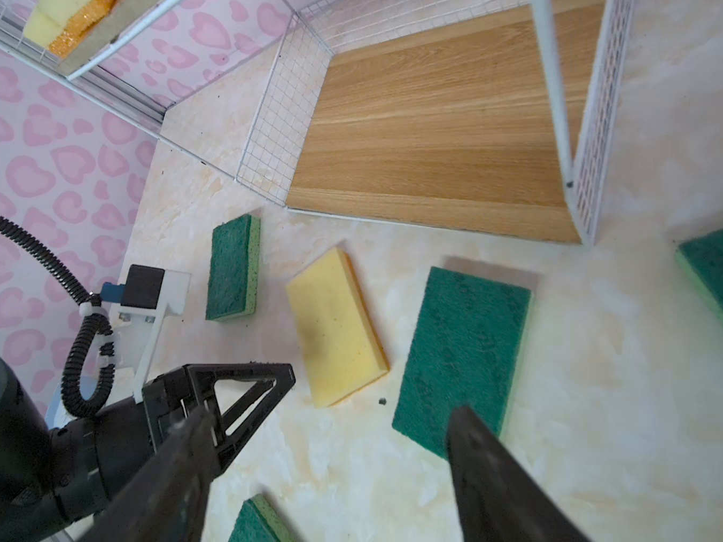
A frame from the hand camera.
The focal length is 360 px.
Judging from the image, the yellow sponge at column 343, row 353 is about 11.4 cm long.
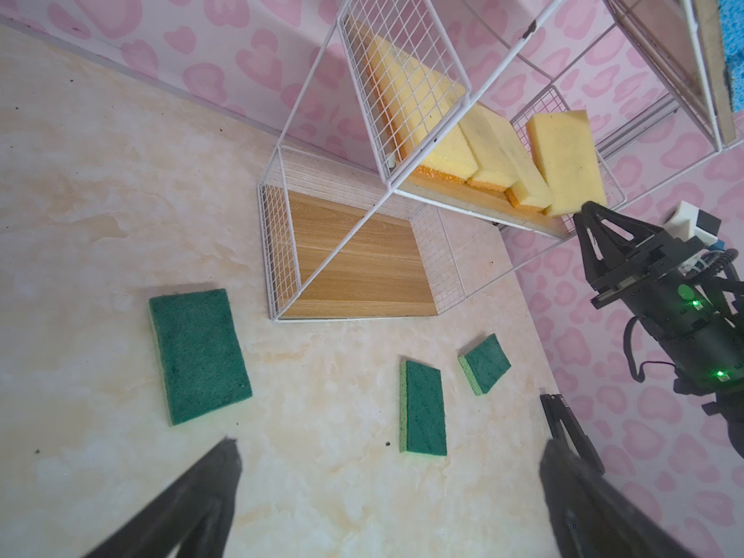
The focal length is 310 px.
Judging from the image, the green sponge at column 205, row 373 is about 11.1 cm long.
